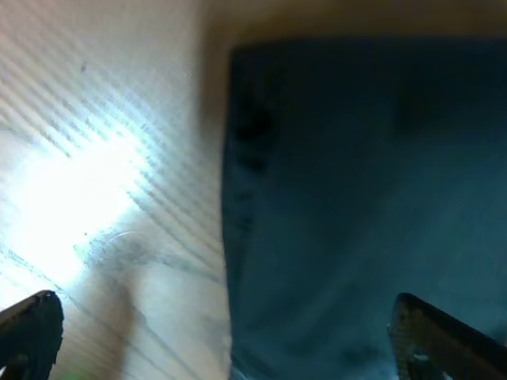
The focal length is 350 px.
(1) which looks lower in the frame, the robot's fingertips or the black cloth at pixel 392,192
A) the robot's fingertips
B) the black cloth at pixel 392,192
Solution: A)
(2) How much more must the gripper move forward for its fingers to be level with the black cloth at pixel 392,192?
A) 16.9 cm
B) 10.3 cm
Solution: B)
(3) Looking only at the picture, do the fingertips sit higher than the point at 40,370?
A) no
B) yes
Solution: B)
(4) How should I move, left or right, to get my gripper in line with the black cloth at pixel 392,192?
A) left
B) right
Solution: B)
